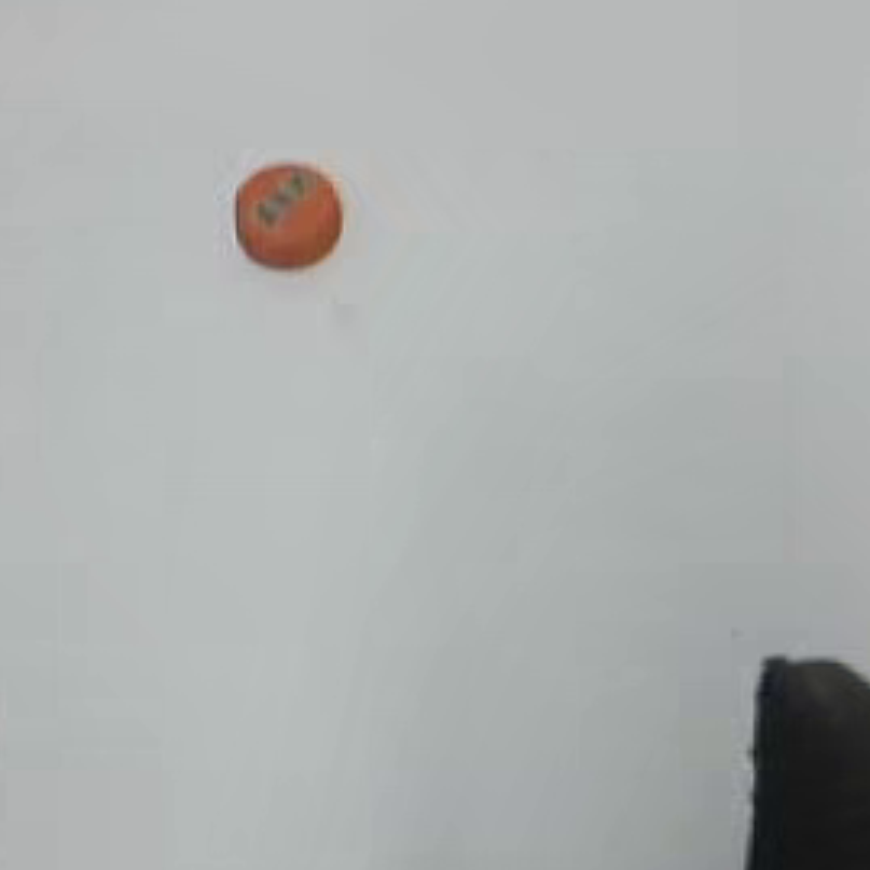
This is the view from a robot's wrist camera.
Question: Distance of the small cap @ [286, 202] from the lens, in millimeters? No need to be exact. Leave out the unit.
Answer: 417

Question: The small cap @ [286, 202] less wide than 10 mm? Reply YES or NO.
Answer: NO

